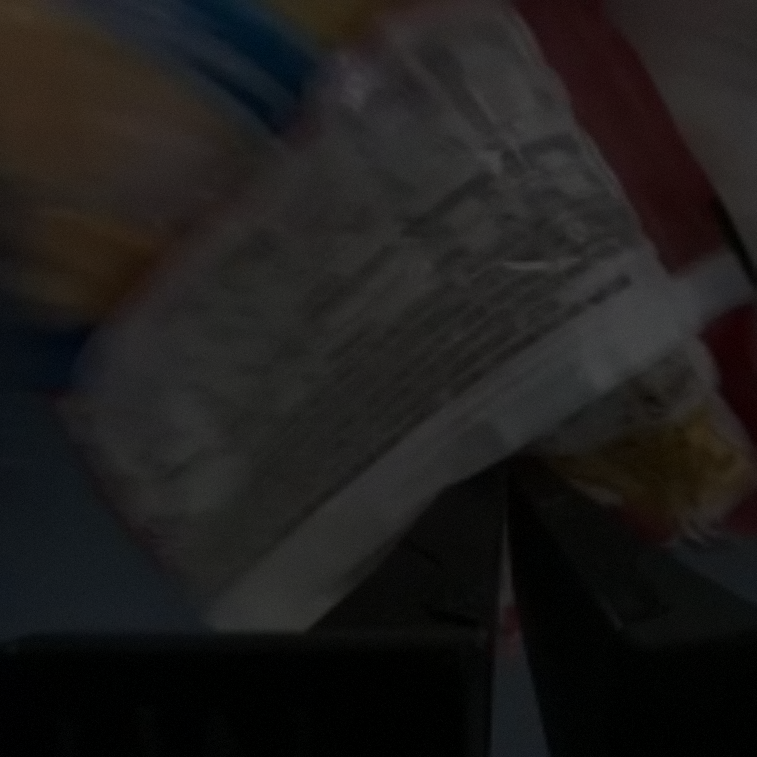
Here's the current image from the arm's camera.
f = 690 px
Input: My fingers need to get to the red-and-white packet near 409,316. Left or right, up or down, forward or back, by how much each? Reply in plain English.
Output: It's 0.016 m left, 0.028 m up and 0.002 m forward.
